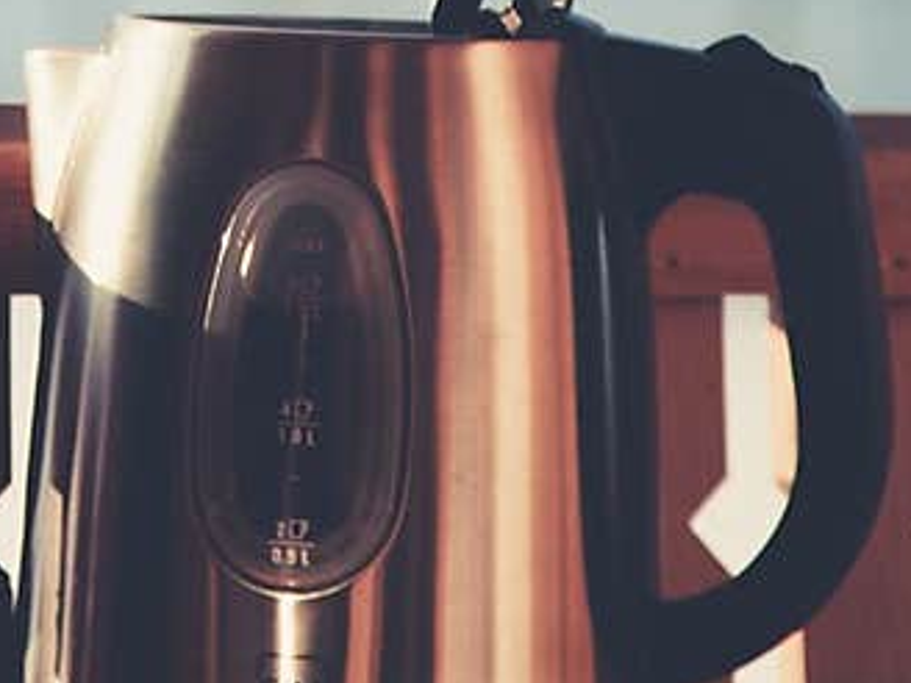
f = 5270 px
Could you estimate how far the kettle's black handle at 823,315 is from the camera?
about 1.35 m
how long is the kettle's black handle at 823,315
about 0.16 m
